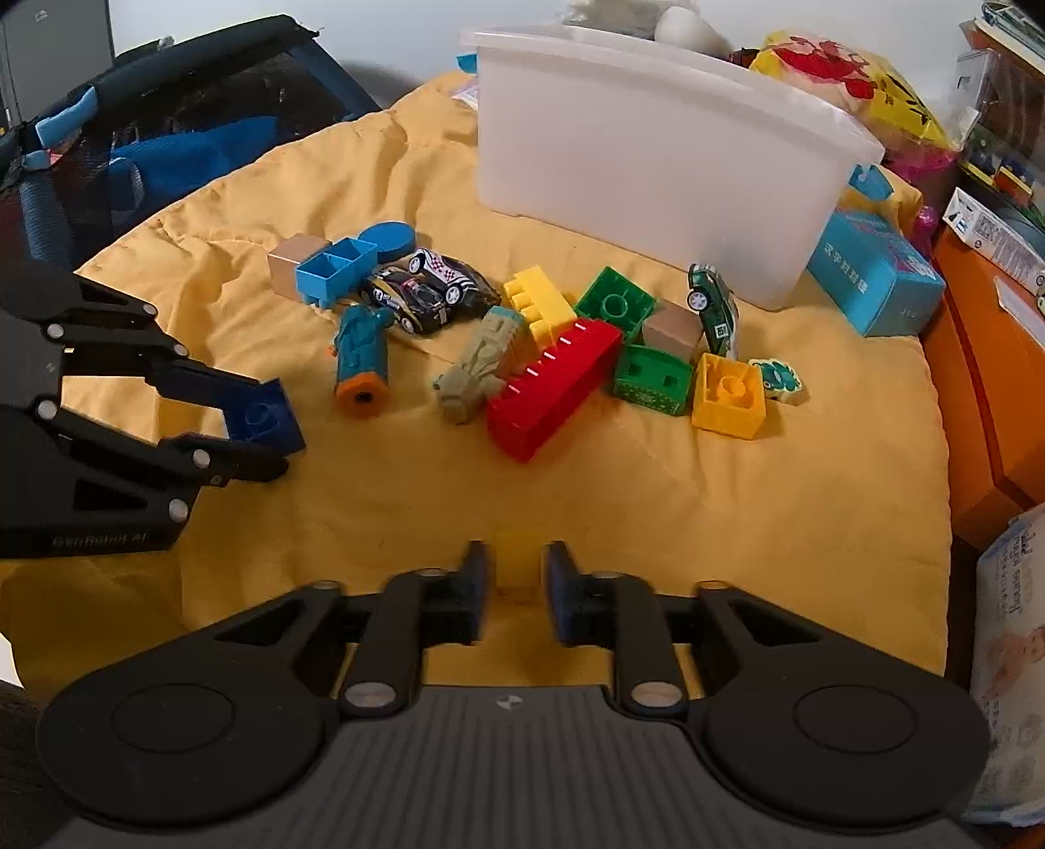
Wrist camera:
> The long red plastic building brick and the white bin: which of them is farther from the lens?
the white bin
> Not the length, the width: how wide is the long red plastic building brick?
2.7 cm
